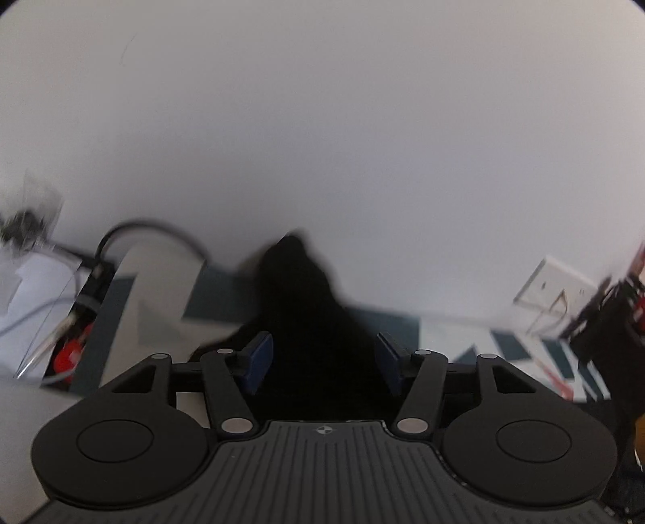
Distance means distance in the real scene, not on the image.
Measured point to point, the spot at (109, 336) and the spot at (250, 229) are 0.199 meters apart.
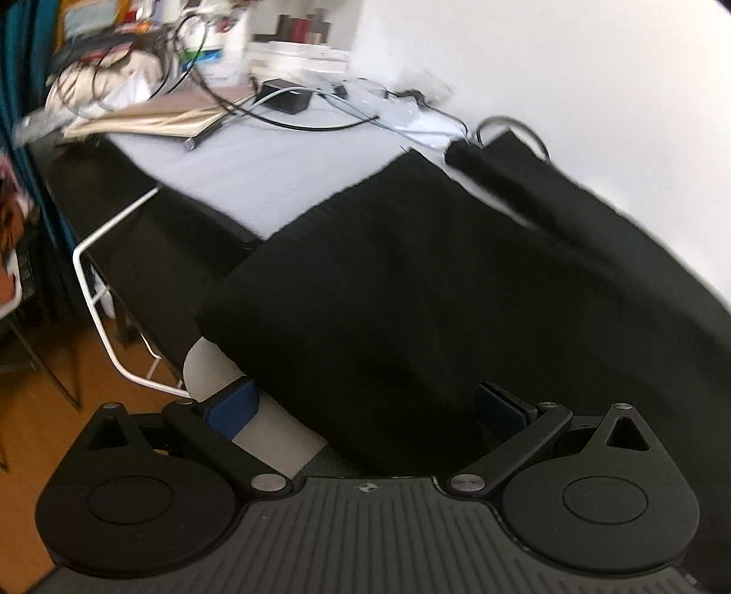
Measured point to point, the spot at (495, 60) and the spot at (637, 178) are 0.311 meters apart.
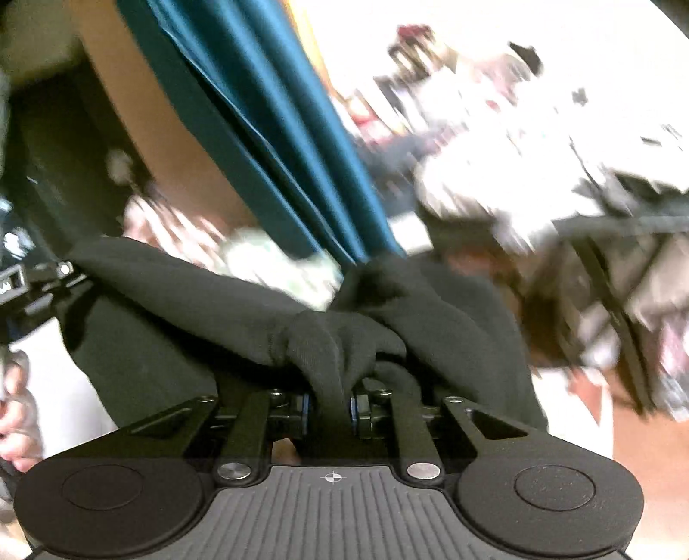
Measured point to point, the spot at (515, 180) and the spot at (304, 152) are 0.358 meters apart.
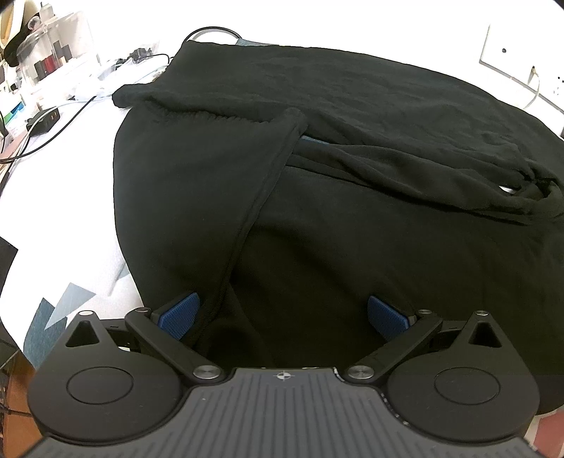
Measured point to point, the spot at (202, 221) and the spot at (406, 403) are 0.164 meters apart.
